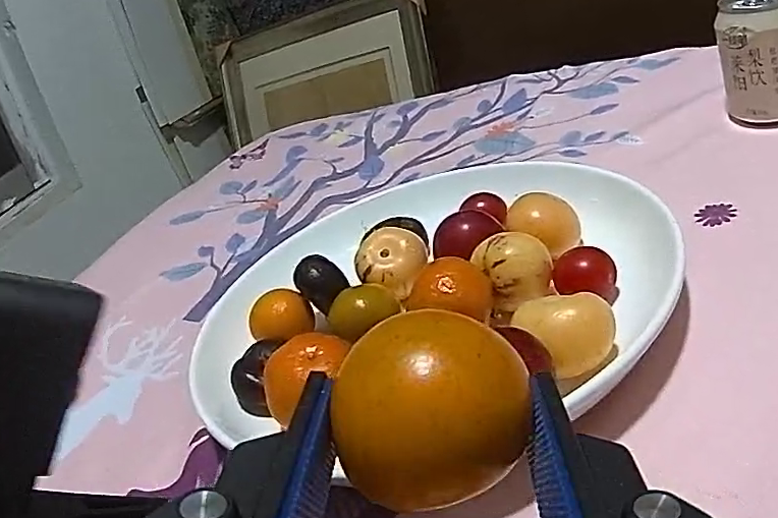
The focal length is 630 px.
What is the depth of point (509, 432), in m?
0.11
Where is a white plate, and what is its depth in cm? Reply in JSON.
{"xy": [623, 220], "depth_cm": 32.5}
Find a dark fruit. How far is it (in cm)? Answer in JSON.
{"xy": [318, 279], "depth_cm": 32.1}
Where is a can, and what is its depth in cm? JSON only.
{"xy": [765, 91], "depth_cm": 39.7}
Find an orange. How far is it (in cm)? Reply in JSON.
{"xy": [431, 394], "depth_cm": 10.3}
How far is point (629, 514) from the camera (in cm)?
7.3
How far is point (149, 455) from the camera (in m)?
0.30
